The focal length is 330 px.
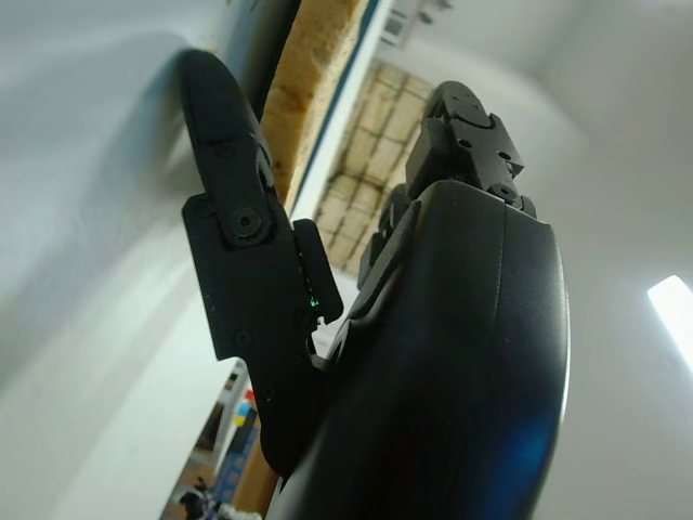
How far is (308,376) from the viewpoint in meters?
0.074

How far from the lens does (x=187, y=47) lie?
85mm

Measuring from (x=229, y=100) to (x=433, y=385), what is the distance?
0.261ft

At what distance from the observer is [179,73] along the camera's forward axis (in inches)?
3.30

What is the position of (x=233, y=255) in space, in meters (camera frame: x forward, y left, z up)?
(0.077, 0.025, 0.000)

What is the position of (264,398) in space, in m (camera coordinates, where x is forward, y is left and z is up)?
(0.073, 0.016, -0.032)

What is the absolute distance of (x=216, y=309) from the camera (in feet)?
0.248

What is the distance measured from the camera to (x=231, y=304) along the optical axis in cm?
7.6

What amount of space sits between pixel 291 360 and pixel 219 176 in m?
0.047

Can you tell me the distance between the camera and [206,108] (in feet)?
0.266

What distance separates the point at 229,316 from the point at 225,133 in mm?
45

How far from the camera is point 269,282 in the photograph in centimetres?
7.7

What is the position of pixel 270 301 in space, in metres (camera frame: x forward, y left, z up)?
(0.076, 0.016, -0.011)

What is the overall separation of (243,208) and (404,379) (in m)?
0.052

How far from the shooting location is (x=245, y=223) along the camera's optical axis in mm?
78

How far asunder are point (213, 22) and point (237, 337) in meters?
0.086

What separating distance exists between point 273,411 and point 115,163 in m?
0.071

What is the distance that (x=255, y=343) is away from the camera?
7.5 cm
